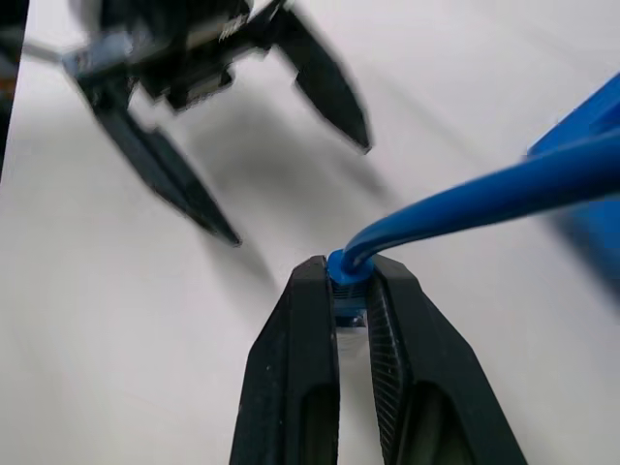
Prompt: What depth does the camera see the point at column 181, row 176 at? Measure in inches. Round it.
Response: 6

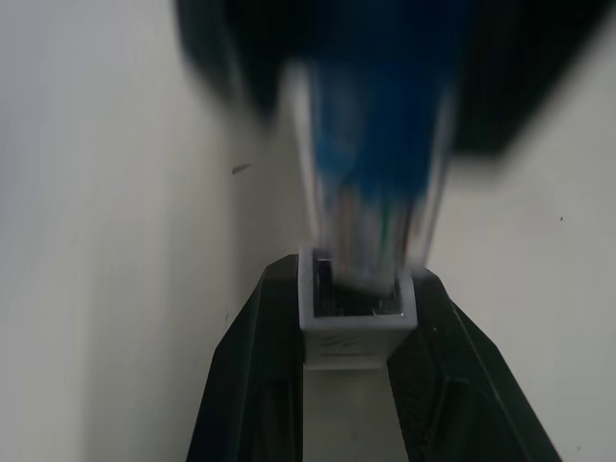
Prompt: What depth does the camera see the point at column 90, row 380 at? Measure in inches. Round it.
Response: 4

